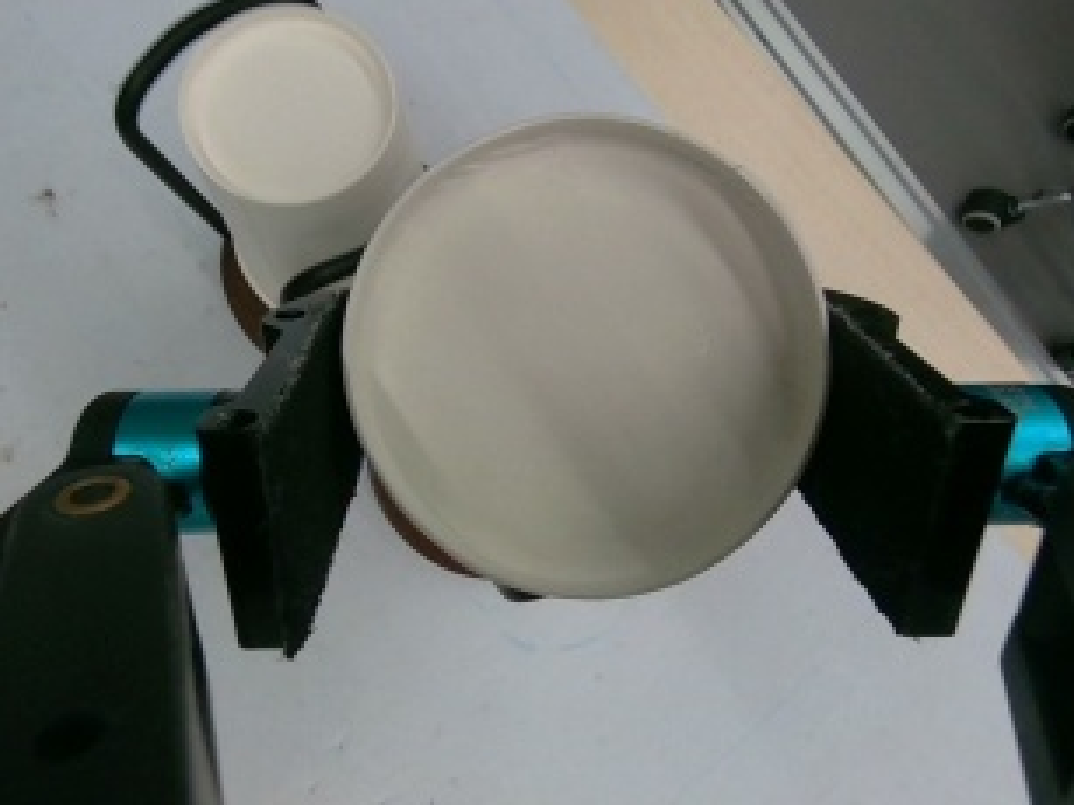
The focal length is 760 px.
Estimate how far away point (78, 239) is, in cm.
33.0
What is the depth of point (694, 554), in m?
0.10
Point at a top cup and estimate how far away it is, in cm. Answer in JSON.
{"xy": [292, 113], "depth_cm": 19.1}
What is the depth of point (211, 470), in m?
0.08
